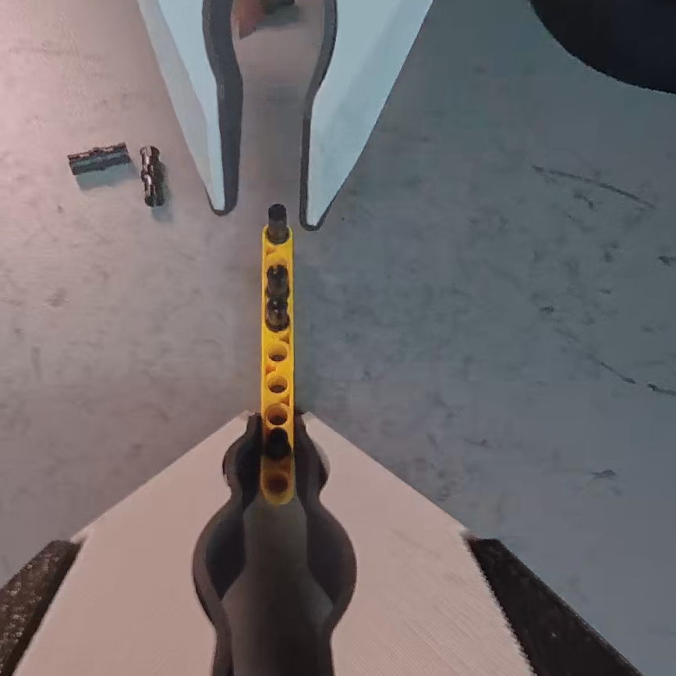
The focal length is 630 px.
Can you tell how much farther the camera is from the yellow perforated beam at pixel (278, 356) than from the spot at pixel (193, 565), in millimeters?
It's 74 mm deeper.
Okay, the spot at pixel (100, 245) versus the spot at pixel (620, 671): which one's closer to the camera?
the spot at pixel (620, 671)
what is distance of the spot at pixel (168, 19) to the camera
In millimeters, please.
143 mm or so.
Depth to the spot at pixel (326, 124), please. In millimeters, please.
Depth: 148 mm.
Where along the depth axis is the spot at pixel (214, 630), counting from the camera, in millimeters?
73 mm, roughly.
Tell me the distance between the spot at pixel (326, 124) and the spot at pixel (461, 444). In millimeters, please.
I get 78 mm.
